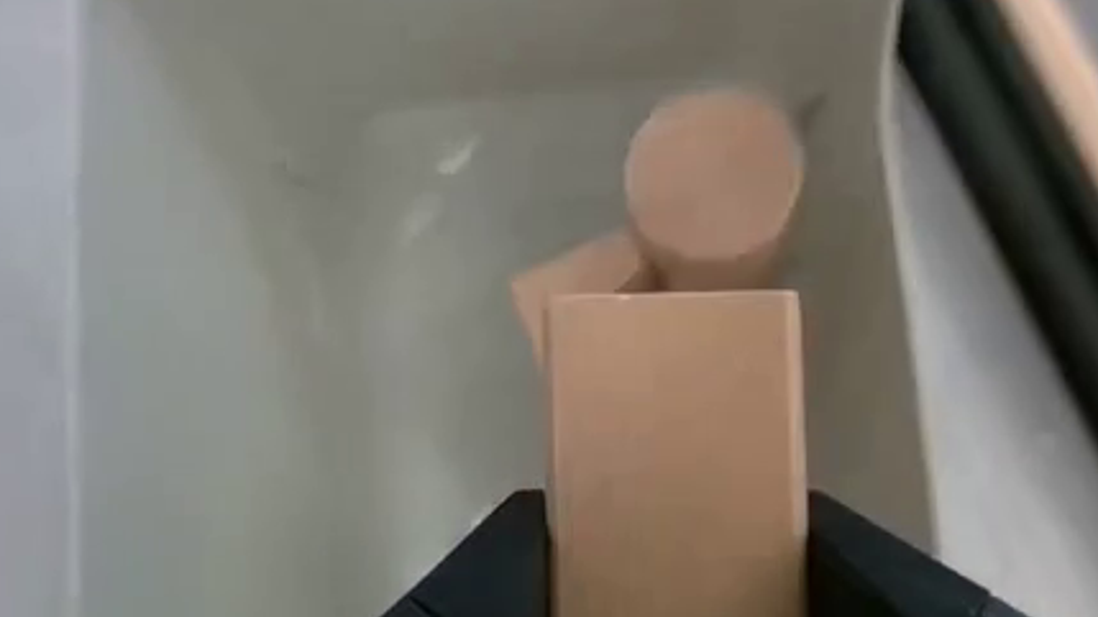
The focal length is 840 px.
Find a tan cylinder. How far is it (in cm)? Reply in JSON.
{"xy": [712, 160], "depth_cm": 15.2}
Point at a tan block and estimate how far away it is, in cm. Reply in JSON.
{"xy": [674, 364], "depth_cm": 9.5}
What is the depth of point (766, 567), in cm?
9.3
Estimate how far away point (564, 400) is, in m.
0.095
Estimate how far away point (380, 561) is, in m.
0.213
